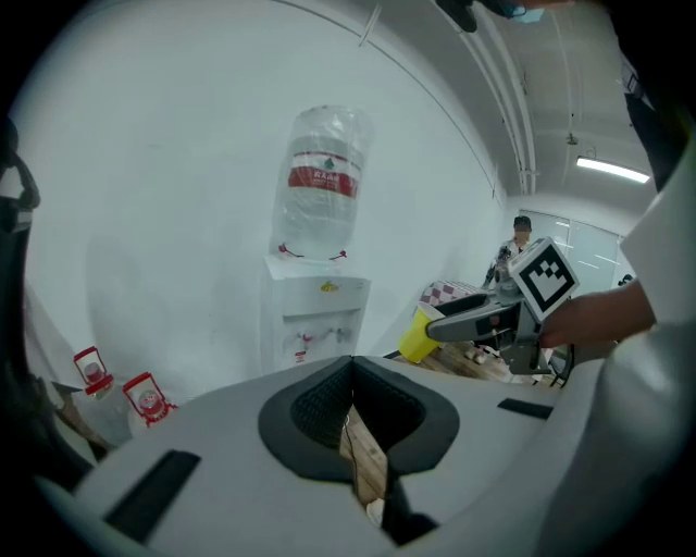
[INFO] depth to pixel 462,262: 154.3 cm
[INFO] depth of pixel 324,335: 48.9 cm
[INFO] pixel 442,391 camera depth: 6.0 cm
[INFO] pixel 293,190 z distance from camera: 36.8 cm
